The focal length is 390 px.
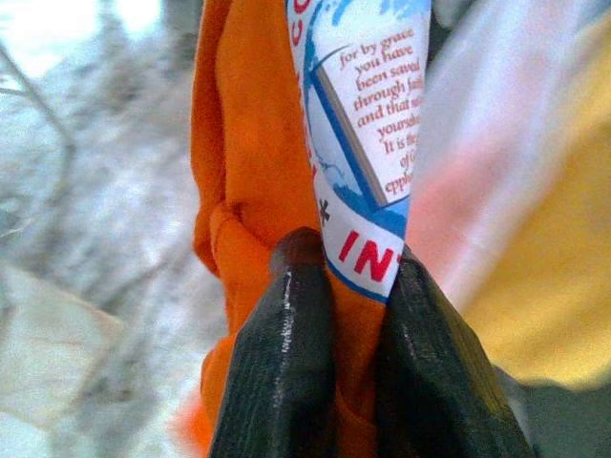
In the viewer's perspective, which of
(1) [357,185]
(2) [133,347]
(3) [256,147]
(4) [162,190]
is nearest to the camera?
(1) [357,185]

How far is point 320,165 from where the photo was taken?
0.202 ft

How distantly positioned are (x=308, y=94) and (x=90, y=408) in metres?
0.774

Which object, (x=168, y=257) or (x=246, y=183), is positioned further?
(x=168, y=257)

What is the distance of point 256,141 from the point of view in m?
0.113

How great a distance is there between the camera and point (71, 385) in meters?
0.671

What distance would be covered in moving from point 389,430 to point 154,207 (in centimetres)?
87.8

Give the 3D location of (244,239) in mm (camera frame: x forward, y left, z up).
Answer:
(119, 19, -5)

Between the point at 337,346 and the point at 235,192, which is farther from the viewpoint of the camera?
the point at 235,192

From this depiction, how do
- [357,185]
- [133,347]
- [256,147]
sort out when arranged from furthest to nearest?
[133,347]
[256,147]
[357,185]

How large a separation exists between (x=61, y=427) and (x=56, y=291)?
0.251 m

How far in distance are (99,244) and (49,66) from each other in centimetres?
56.7

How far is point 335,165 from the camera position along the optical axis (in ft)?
0.197

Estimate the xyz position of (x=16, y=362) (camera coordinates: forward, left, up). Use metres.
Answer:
(0.681, 0.507, -0.243)

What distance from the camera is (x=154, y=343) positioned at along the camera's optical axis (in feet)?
2.370

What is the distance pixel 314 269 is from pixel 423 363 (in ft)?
0.072

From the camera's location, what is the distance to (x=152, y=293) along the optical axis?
77.0 cm

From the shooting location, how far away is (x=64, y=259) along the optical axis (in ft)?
2.582

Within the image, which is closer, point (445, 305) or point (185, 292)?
point (445, 305)

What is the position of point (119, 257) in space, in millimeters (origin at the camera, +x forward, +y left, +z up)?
(800, 383, -69)

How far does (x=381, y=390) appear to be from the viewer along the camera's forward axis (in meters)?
0.062

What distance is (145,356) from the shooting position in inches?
27.87

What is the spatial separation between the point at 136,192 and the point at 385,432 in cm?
91.0
